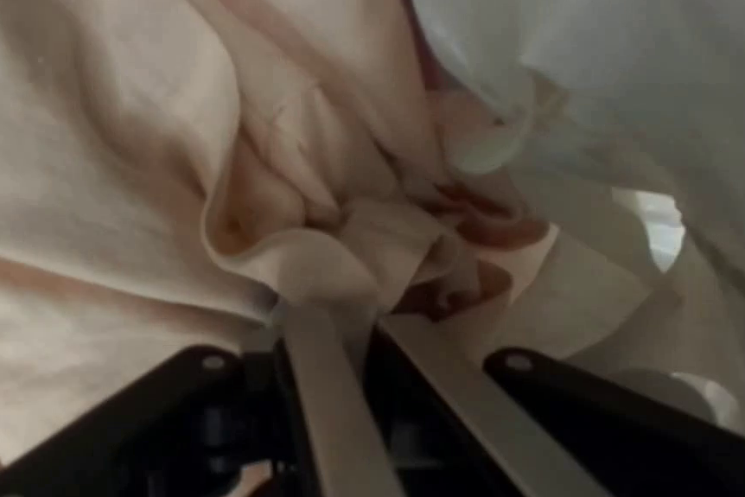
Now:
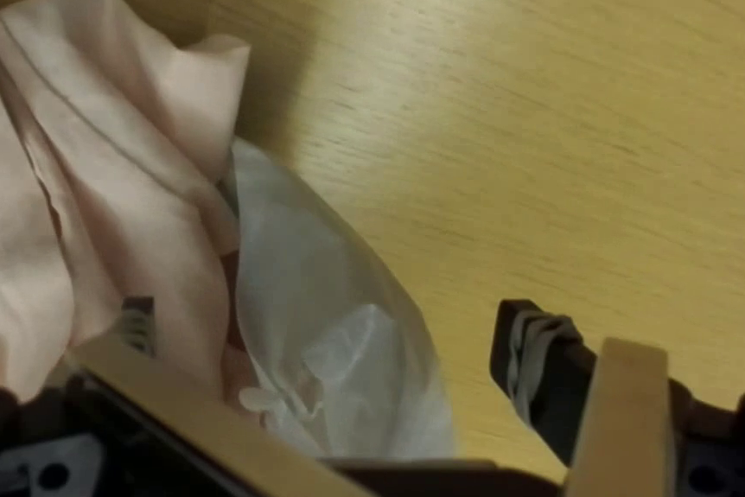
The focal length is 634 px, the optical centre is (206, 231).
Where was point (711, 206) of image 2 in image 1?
out of view
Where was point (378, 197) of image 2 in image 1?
out of view
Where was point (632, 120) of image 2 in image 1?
out of view
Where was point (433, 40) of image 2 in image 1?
out of view
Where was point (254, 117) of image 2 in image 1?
out of view
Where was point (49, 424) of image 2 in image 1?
on the gripper
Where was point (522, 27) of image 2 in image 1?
out of view
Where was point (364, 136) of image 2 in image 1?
out of view
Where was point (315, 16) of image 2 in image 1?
out of view
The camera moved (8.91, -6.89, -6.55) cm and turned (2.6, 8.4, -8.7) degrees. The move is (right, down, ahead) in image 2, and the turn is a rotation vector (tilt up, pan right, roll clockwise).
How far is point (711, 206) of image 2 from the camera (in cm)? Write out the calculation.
Match in image 1: out of view, so can't triangulate
Estimated depth ≈ 26.6 cm
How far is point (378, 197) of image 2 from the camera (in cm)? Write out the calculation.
Match in image 1: out of view, so can't triangulate
Estimated depth ≈ 25.0 cm
